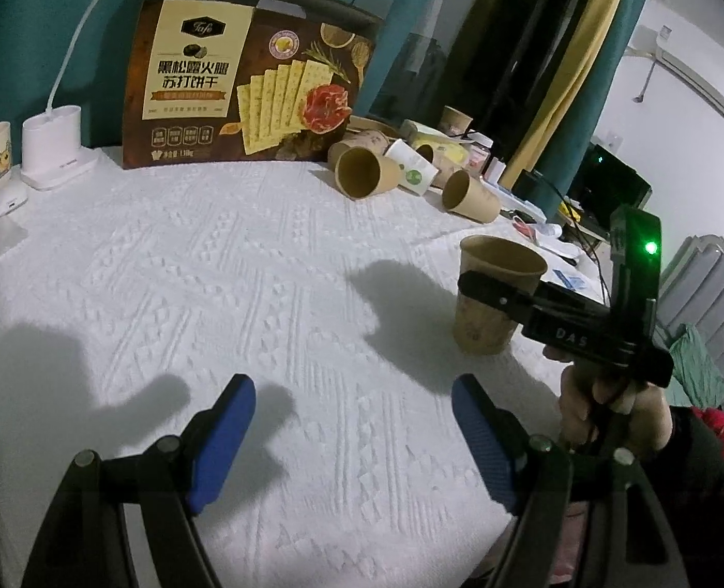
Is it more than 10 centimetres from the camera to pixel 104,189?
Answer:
Yes.
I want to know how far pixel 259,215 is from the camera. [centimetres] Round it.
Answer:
31 centimetres.
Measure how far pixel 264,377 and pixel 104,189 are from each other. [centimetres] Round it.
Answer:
28 centimetres.
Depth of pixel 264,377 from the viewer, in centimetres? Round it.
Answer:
18 centimetres.
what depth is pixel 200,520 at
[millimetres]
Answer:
109 millimetres.
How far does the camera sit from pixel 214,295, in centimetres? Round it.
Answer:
21 centimetres.
